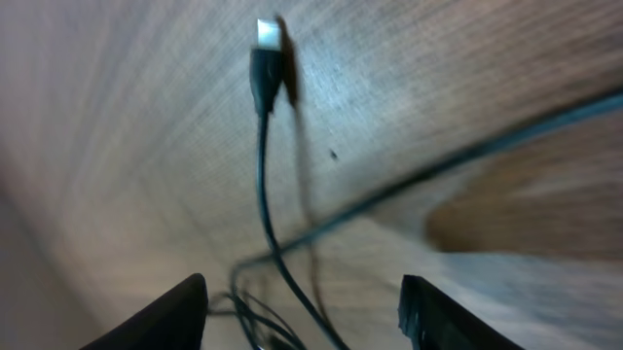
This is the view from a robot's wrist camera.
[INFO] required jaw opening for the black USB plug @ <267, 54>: 1cm
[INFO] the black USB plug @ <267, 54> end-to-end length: 3cm
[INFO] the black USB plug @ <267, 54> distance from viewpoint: 10cm
